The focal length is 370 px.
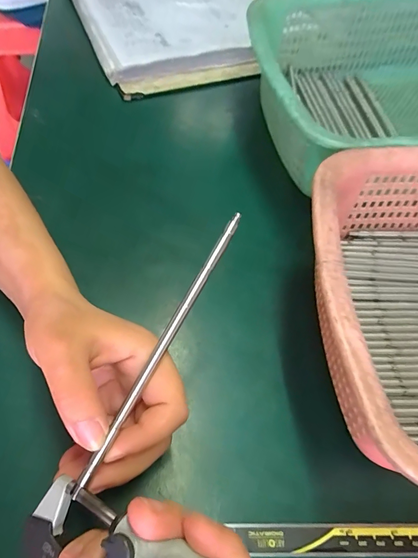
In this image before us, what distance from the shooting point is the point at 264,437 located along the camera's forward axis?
8.96 inches

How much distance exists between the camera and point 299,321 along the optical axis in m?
0.285

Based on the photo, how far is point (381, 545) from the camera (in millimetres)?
191

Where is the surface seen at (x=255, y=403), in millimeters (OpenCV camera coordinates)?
(30, 89, 244)

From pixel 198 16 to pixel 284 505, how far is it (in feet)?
1.688

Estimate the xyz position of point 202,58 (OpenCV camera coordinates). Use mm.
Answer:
(-15, -218, 460)

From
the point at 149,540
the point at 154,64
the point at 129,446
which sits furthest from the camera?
the point at 154,64

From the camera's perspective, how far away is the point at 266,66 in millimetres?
342

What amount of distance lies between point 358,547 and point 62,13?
2.279ft

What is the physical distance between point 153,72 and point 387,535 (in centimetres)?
45.4

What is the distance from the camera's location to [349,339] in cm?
19.2

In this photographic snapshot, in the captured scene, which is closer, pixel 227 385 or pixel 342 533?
pixel 342 533

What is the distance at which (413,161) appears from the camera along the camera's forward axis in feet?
0.964

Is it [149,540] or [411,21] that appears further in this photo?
[411,21]

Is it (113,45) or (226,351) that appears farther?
(113,45)

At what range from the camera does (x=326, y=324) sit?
261 mm

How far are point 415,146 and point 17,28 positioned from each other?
106.8cm

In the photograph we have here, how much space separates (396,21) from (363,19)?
1.45 inches

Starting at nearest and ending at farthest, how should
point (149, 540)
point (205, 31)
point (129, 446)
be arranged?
point (149, 540)
point (129, 446)
point (205, 31)

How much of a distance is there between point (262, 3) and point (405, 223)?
233mm

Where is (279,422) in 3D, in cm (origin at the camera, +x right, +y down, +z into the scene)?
(4.5, 9.9, 23.7)

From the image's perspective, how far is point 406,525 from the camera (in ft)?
0.657

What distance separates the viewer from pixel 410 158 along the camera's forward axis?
29.3 centimetres
